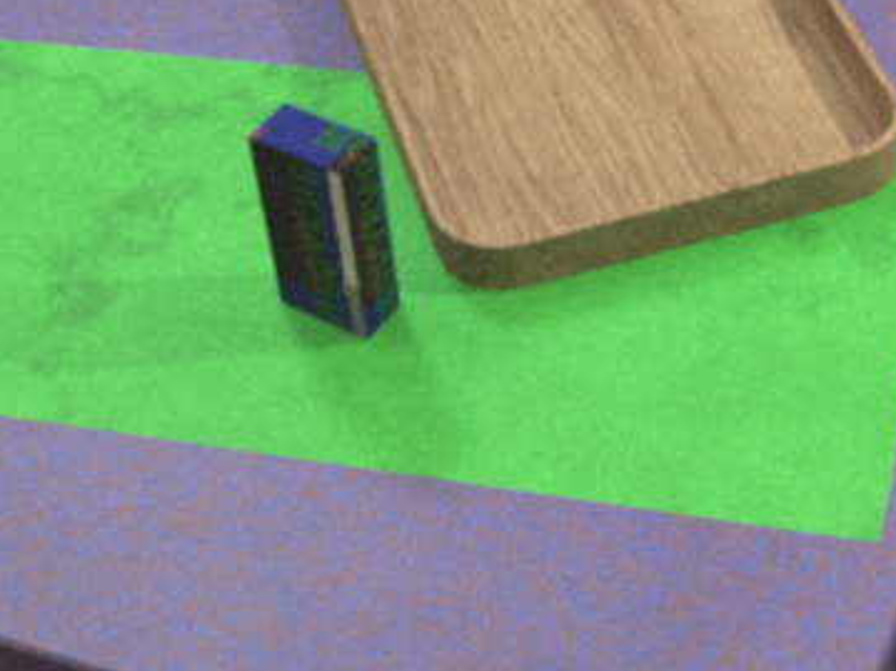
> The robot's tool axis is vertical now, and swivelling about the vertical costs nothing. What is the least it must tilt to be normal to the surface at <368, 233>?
90 deg
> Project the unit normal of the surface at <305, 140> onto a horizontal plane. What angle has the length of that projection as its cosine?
89 deg
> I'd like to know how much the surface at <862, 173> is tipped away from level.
90 deg
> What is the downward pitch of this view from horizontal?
45 deg
